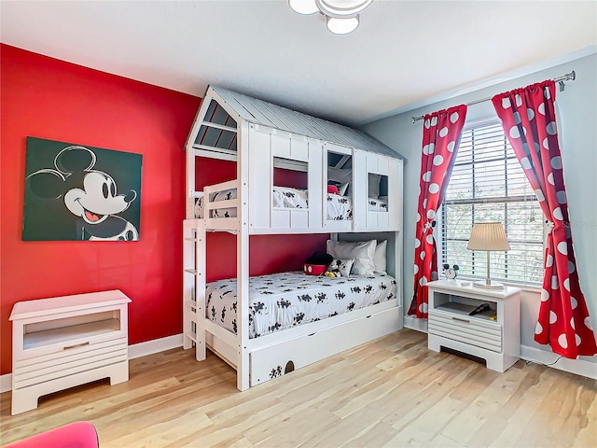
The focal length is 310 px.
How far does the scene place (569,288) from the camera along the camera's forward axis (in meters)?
2.38

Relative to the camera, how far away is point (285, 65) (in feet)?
8.19

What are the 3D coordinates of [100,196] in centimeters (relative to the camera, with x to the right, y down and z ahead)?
(-165, -23, 260)

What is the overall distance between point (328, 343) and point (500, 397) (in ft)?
4.20

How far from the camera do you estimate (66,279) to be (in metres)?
2.47

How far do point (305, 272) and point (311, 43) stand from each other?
225 centimetres

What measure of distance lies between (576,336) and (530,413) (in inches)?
33.7

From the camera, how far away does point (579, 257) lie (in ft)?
7.98

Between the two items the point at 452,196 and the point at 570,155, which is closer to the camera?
the point at 570,155

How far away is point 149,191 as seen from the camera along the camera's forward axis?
286 centimetres

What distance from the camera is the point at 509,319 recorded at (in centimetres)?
254

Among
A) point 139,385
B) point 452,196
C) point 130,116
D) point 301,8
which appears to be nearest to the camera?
point 301,8

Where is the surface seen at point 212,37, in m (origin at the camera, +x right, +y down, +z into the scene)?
(-0.59, -1.26, 2.12)

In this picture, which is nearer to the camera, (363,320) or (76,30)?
(76,30)

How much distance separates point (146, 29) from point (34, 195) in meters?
1.47

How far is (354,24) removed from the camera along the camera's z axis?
1.92 metres

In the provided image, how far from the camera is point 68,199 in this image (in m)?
2.46

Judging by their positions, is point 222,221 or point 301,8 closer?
point 301,8

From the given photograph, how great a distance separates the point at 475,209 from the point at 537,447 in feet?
6.64

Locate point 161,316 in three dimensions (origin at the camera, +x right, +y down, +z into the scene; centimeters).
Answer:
(-129, 88, 295)

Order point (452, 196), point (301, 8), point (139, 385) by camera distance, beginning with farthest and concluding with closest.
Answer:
1. point (452, 196)
2. point (139, 385)
3. point (301, 8)

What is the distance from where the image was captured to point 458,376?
7.93 ft

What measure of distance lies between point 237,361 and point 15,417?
1351mm
